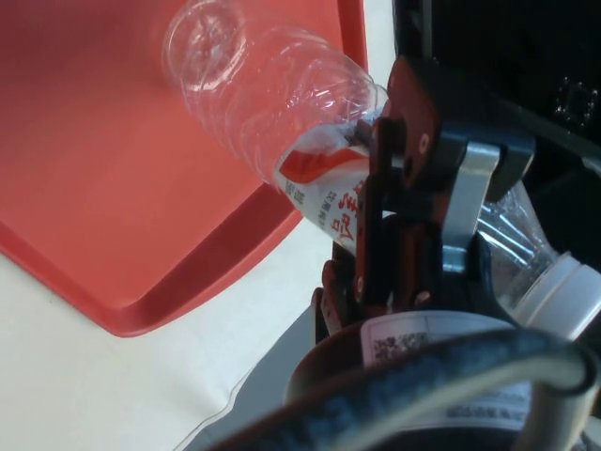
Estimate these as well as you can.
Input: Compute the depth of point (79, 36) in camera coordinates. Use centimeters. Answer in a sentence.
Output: The depth is 25.4 cm.
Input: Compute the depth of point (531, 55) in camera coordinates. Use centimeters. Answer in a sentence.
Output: The depth is 157.7 cm.
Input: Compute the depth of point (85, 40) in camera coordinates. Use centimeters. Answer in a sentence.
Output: The depth is 25.7 cm.
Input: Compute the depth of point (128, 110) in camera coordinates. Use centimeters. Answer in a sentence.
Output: The depth is 29.5 cm.
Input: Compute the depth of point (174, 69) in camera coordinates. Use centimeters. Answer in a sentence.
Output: The depth is 28.2 cm.
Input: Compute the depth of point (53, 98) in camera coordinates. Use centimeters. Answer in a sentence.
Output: The depth is 26.1 cm.
